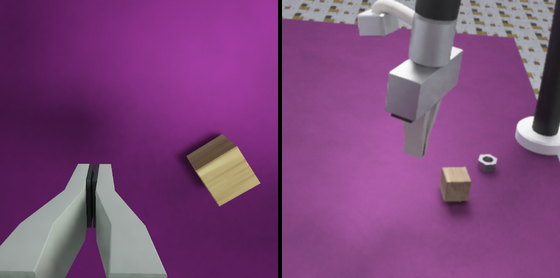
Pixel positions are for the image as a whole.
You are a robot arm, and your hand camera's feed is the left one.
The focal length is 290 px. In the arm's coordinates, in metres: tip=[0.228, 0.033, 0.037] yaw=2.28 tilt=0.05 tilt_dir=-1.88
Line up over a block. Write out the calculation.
Block: at (223, 169)
Going straight down, the gripper lands at: (108, 128)
Offset right in the picture ≈ 0.083 m
Offset up in the picture ≈ -0.020 m
Picture right, in the arm's axes = (cos(yaw), sin(yaw)) = (cos(2.28), sin(2.28)) = (-0.651, 0.759)
Picture up, in the arm's axes = (-sin(yaw), cos(yaw)) = (-0.759, -0.651)
Move = offset right · picture right + offset up · picture up = 0.083 · (-0.651, 0.759) + (-0.020) · (-0.759, -0.651) = (-0.039, 0.076) m
Goal = tip + move = (0.228, 0.033) + (-0.039, 0.076) = (0.189, 0.109) m
Length of the move = √((-0.039)² + 0.076²) = 0.085 m
Lined up before moving (within 0.02 m)? 0.085 ≥ 0.02, so no
